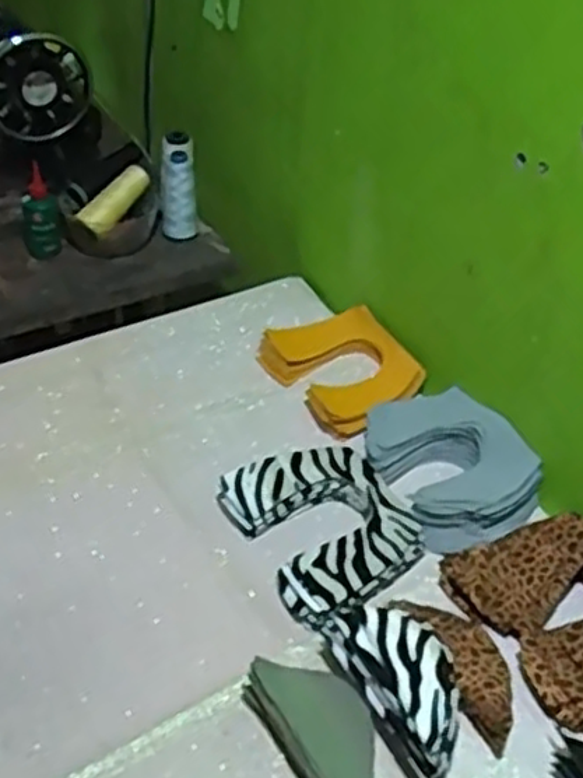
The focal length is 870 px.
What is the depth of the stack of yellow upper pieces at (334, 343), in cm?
90.3
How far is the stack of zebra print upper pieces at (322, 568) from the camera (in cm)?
73.6
